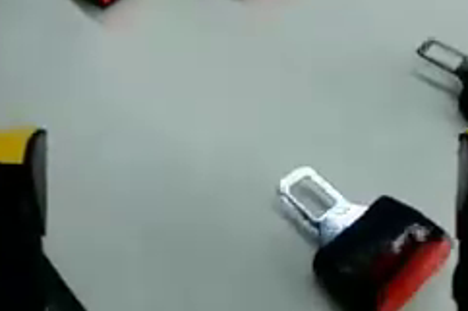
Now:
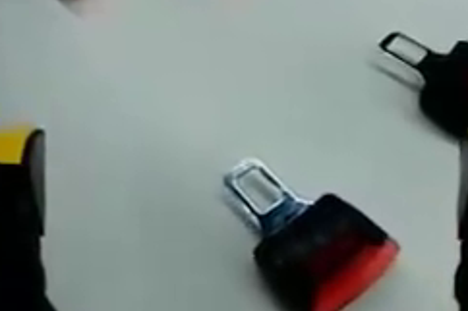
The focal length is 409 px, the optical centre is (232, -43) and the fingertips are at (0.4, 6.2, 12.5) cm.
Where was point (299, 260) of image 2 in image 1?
[359, 263]
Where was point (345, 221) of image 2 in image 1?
[402, 222]
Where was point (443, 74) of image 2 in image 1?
out of view
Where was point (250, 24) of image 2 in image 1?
[285, 34]
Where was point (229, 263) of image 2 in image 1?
[282, 271]
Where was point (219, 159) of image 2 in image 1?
[264, 169]
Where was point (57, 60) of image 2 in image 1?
[86, 73]
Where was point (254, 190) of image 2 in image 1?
[308, 198]
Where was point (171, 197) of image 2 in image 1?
[213, 209]
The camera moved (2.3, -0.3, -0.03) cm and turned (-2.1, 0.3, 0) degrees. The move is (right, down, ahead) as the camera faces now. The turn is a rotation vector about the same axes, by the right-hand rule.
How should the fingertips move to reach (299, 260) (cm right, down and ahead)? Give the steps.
In image 1: (359, 263)
Lens distortion: too large to triangulate
Estimated depth ≈ 12.3 cm
Right of the camera ≈ 2.5 cm
Down from the camera ≈ 11.5 cm
Offset = (right, down, depth) - fingertips = (2.5, 11.5, 12.3) - (0.4, 6.2, 12.5) = (2.1, 5.3, -0.2) cm
Between the fingers? no
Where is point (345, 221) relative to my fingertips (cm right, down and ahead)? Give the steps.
In image 1: (402, 222)
Lens distortion: too large to triangulate
Estimated depth ≈ 13.3 cm
Right of the camera ≈ 4.4 cm
Down from the camera ≈ 10.4 cm
Offset = (right, down, depth) - fingertips = (4.4, 10.4, 13.3) - (0.4, 6.2, 12.5) = (4.0, 4.2, 0.8) cm
Between the fingers? no
